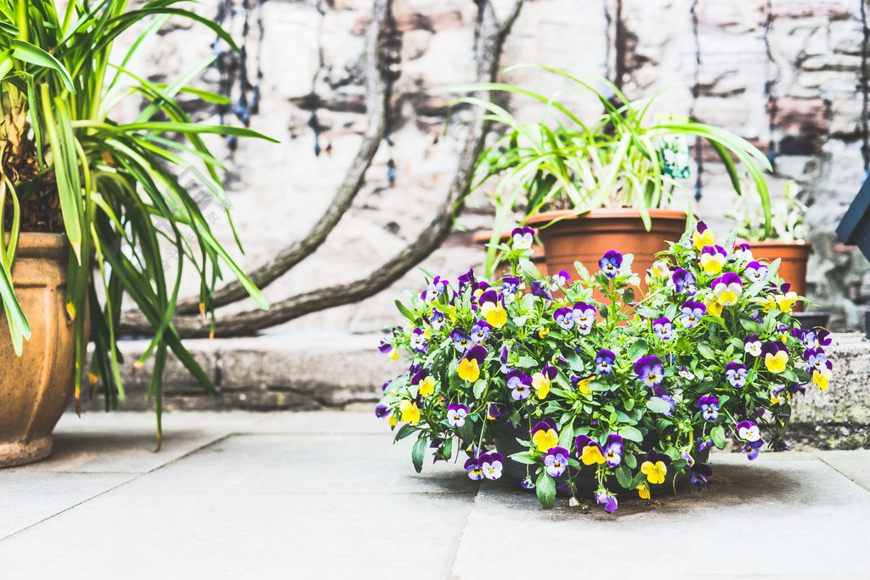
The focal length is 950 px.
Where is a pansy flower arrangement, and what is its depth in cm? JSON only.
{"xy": [602, 368], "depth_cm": 103.7}
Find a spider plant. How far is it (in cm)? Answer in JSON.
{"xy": [598, 155], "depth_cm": 140.3}
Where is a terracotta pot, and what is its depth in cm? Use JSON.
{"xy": [607, 238], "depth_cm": 134.3}
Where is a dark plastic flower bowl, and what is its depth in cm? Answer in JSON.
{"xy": [584, 473], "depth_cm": 108.9}
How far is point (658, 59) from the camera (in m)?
1.753
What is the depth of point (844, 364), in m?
1.314
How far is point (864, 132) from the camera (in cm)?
170.5
